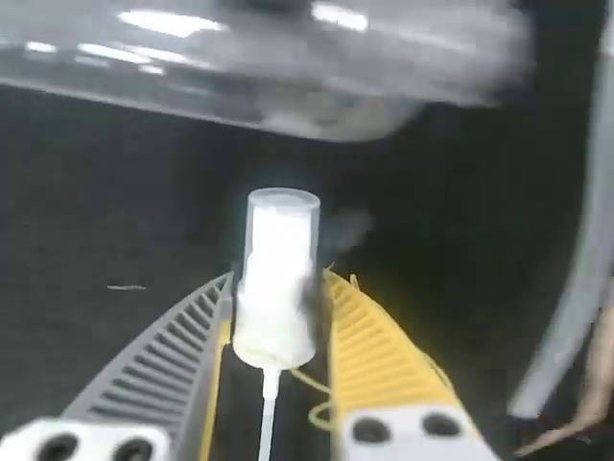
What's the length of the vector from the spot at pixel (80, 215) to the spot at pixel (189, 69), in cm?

5.4 cm

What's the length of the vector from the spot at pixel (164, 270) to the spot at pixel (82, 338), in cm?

3.8 cm

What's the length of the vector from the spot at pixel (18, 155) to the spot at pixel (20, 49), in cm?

2.9 cm

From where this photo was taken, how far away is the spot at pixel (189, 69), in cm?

10.8 cm

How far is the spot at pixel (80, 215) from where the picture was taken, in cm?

12.6 cm

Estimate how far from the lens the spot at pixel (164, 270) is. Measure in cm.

13.5 cm

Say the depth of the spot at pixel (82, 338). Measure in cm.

14.3 cm

